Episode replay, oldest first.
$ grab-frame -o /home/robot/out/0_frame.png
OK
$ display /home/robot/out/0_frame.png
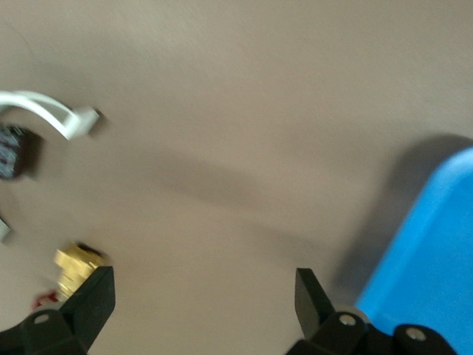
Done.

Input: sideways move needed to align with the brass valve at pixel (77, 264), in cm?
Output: Left 12.8cm
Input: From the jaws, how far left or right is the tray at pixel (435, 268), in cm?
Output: Right 17.6cm
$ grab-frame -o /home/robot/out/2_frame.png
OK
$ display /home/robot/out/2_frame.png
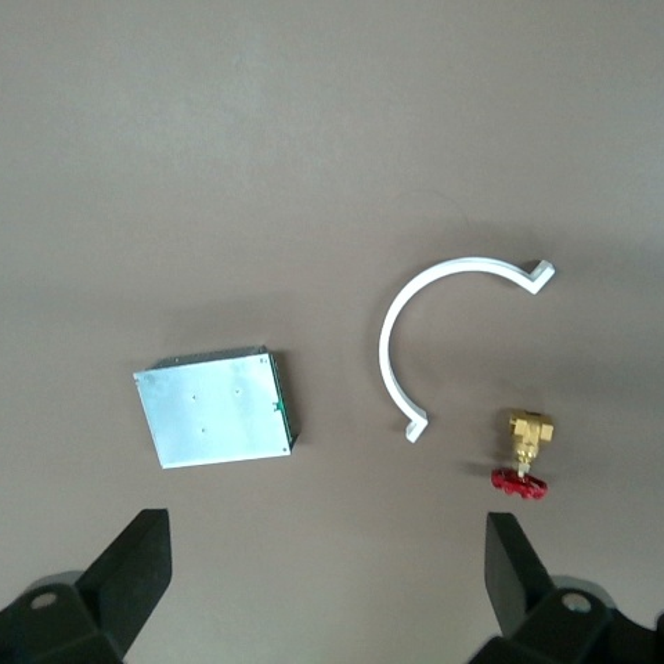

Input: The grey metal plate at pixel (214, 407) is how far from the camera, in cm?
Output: ~48.9cm
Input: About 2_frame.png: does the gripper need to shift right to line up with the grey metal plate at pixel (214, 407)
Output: No
